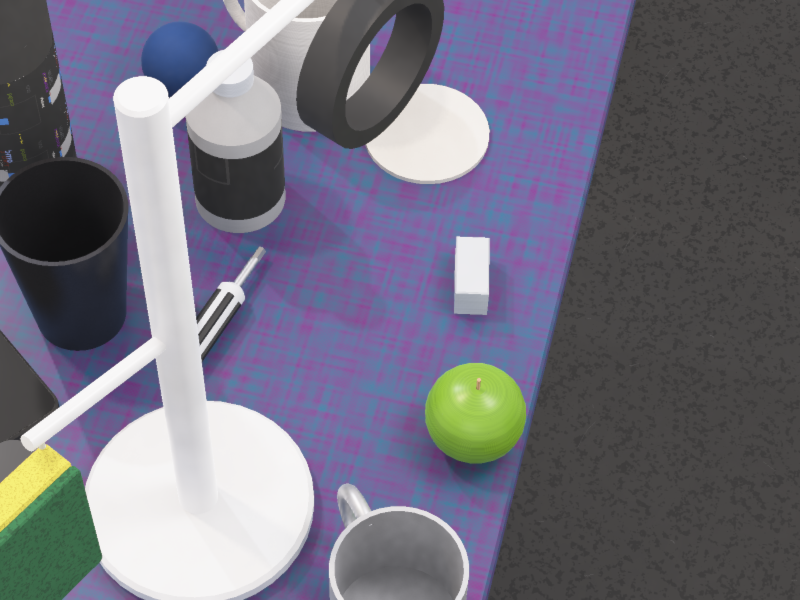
the screwdriver located at (223, 306) camera distance: 4.0 ft
the block located at (471, 276) distance to camera: 4.1 ft
closest to lens, the spot at (450, 560) or the spot at (214, 270): the spot at (450, 560)
distance between the screwdriver located at (223, 306) and the block located at (471, 276): 0.5 ft
the spot at (538, 416) vs the spot at (168, 59) nearer: the spot at (168, 59)
